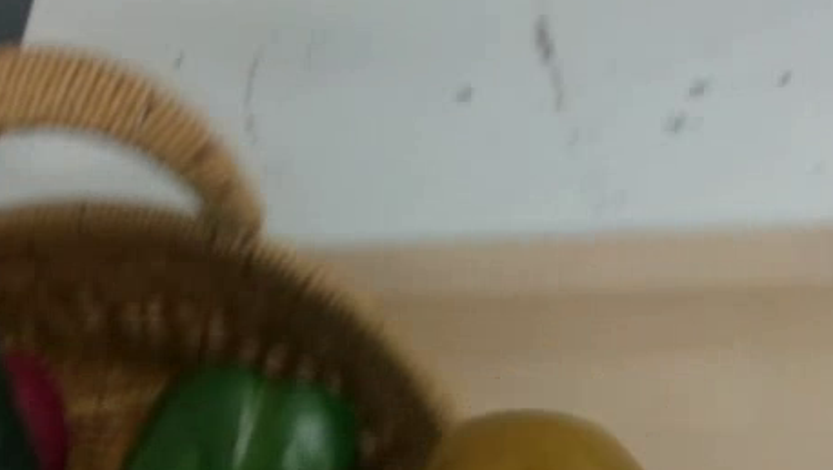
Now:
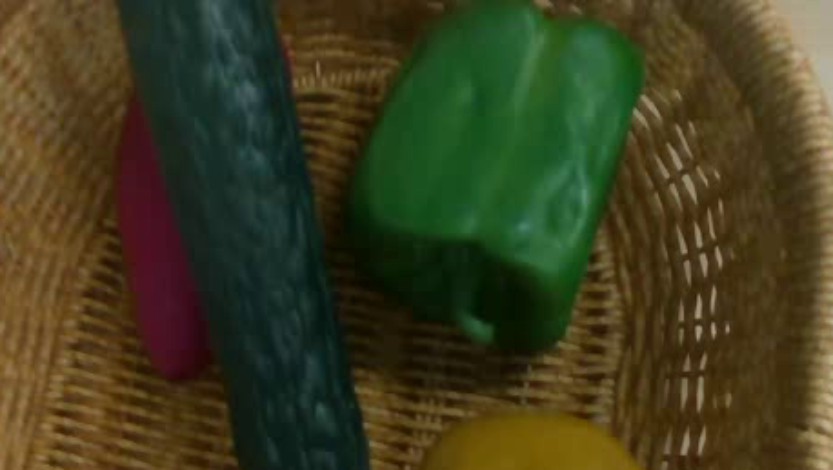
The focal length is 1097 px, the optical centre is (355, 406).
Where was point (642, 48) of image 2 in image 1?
[357, 390]
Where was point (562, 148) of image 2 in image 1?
out of view
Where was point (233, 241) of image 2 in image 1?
out of view
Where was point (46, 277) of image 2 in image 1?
out of view
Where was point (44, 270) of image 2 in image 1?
out of view
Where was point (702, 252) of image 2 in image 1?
out of view
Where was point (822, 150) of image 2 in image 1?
out of view
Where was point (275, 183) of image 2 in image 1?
out of view
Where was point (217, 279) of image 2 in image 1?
out of view
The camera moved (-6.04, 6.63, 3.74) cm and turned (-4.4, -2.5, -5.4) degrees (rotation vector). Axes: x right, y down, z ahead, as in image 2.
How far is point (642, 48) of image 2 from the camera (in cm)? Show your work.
Same point in image 1: (357, 390)
Lens distortion: small
With the camera's turn undone = (357, 390) rotated by (4.4, 2.5, 5.4) degrees = (410, 308)
Shift in y = 308 - 48 = 260 px
Pixels from centre = 308 - 406 = -98 px
Depth = (focal length * move down - pixels from centre * move ahead) / shift = (1097 * 6.63 - (-98) * 3.74) / 260 = (7273.11 - (-366.52)) / 260 = 7639.63 / 260 = 29.4 cm
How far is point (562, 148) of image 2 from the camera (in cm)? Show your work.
Same point in image 1: out of view, so can't triangulate
Depth ≈ 27.3 cm
